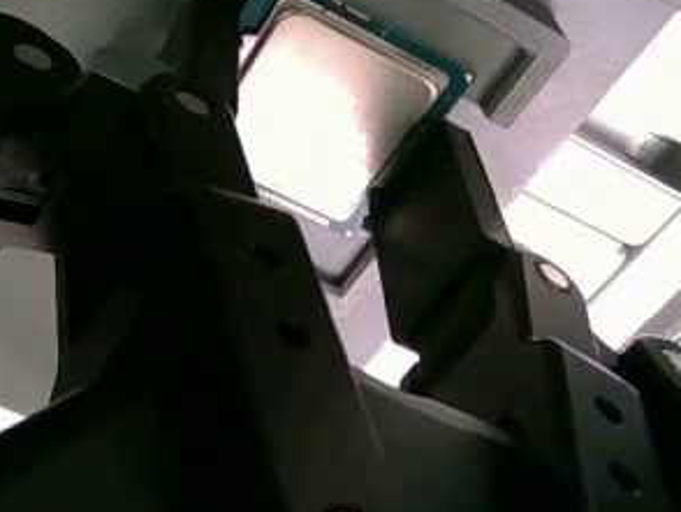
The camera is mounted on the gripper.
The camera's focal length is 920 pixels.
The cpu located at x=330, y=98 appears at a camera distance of 15 cm.
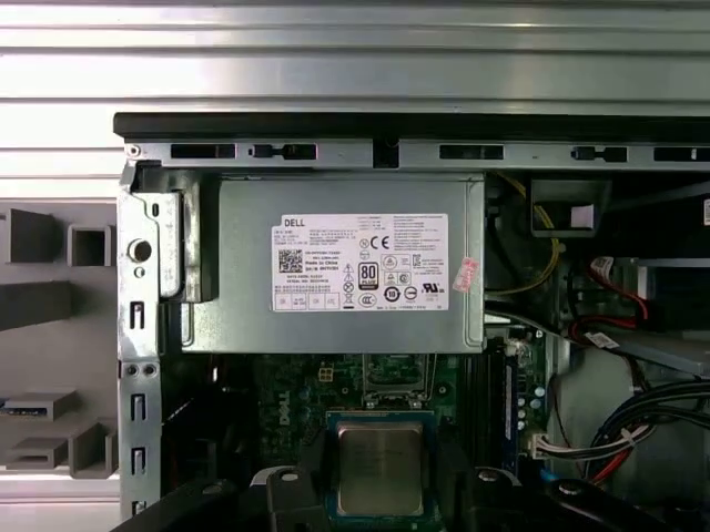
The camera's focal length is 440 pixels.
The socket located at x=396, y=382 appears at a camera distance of 34 cm.
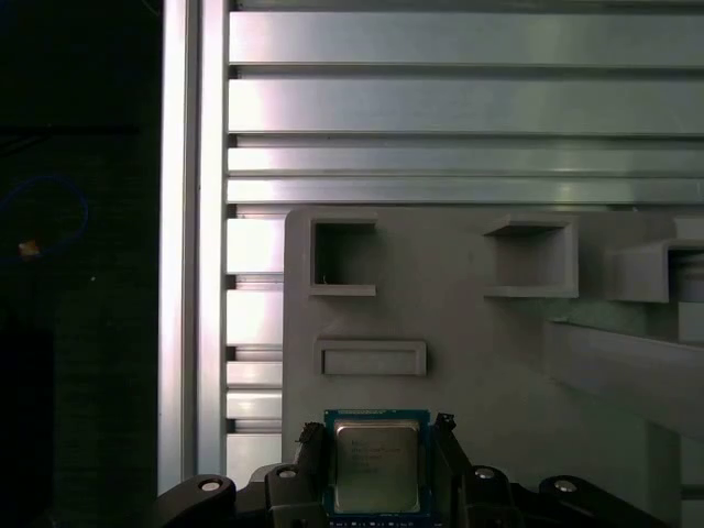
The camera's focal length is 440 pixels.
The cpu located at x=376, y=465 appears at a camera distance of 14 cm.
